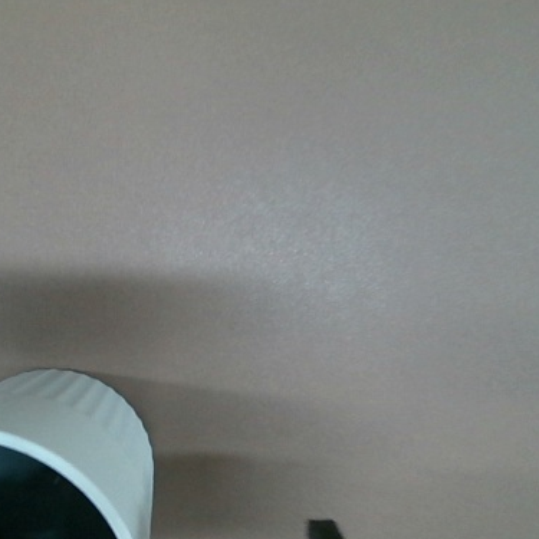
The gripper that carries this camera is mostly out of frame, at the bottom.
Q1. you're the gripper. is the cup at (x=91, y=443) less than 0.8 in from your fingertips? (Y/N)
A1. N

